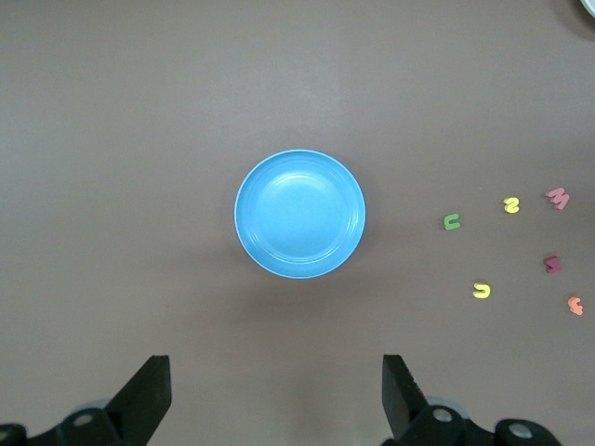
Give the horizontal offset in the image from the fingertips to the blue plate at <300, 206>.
right by 0.010 m

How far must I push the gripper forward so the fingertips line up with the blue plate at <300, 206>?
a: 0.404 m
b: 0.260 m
a

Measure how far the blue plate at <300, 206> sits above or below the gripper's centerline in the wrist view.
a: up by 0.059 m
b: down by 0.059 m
a

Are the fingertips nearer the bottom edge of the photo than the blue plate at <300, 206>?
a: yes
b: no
a

